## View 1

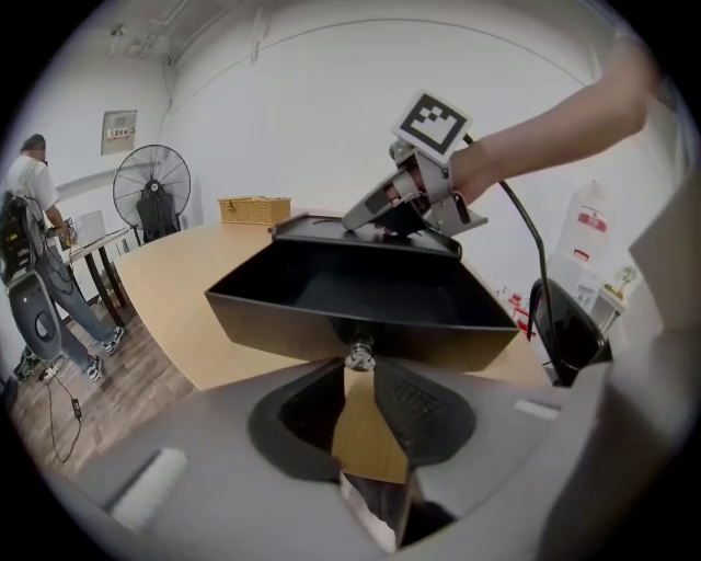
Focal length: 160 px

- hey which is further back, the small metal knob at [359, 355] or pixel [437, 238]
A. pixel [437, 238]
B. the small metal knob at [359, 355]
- A
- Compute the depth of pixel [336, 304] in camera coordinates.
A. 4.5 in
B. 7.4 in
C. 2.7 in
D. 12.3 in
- B
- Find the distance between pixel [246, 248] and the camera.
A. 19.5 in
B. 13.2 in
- B
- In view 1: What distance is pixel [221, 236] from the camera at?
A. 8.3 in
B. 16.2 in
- B
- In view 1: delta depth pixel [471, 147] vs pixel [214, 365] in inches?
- 0.8 in
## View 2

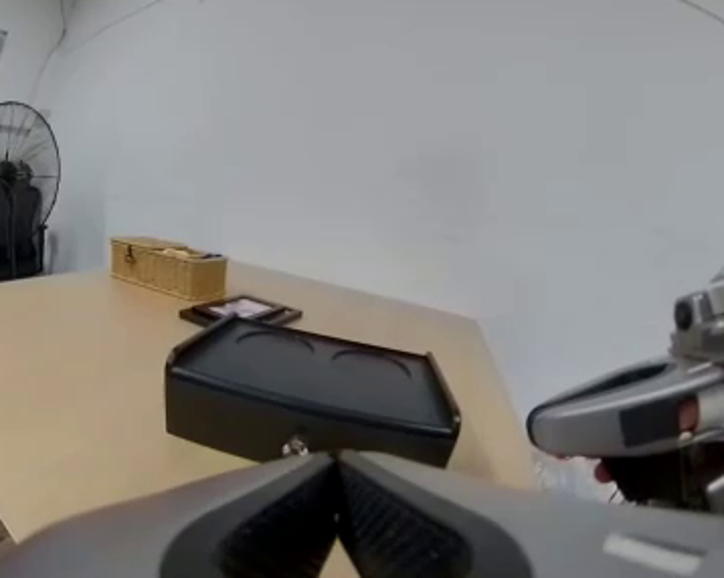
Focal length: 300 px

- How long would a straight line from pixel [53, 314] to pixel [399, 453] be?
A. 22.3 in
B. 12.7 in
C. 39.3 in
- A
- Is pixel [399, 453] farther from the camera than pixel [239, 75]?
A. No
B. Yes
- A
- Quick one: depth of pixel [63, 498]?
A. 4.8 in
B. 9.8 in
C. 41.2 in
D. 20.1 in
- A
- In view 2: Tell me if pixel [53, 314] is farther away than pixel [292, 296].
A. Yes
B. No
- B
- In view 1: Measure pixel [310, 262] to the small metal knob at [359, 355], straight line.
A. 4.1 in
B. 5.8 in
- B
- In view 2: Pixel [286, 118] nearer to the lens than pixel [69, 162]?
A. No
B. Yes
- B
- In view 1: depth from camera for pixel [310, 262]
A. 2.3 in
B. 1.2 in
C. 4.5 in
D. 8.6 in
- D
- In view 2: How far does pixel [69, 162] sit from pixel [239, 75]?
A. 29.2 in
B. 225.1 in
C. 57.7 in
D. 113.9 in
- C
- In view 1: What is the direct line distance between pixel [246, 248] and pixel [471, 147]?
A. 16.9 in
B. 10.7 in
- A
